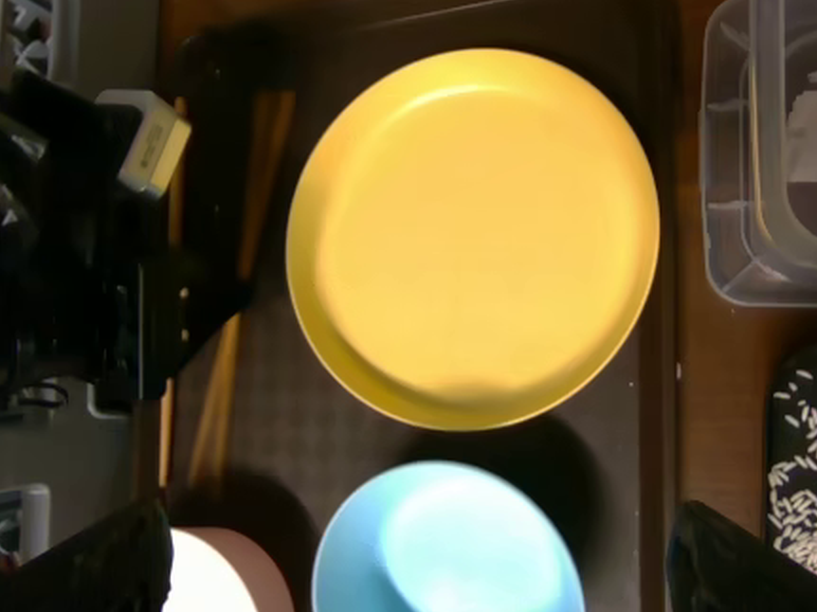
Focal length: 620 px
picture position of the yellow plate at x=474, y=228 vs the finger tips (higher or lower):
Higher.
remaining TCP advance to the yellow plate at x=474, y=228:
0.230 m.
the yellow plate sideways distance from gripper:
Right: 0.030 m.
